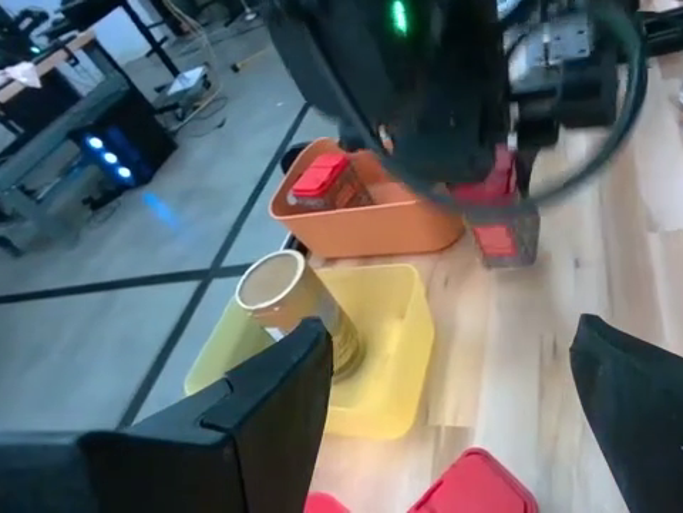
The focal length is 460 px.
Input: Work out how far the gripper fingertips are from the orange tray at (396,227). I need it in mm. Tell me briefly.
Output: About 343mm from the orange tray.
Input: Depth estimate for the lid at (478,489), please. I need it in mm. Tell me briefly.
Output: Roughly 229mm from the viewpoint.
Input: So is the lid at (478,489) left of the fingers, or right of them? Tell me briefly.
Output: Hmm, right.
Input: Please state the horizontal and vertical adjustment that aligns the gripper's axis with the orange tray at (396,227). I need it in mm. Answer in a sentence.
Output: Go 23mm left and 66mm down.
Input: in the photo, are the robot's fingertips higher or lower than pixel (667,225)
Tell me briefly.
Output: The robot's fingertips are lower in the photo.
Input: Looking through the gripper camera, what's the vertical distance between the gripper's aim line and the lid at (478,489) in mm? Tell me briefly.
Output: 130mm down in the wrist view.
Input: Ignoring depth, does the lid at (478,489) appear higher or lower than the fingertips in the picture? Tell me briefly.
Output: In the picture, the lid at (478,489) appears lower than the fingertips.
